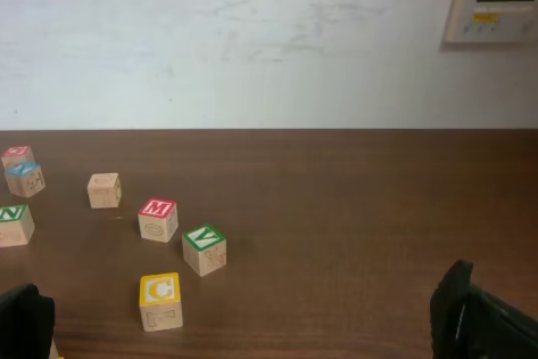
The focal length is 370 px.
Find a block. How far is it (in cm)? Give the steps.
Pixel: (162, 315)
Edges: (157, 275), (163, 328)
Apparent size = sqrt((163 - 157)**2 + (328 - 275)**2) = 53 px
Actual size ~ 4.0 cm
Distance from the camera = focal length * actual size / apparent size = 370 * 4.0 / 53 = 27.9 cm
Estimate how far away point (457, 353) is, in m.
0.08
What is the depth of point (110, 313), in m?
0.30
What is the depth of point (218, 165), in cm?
51.9
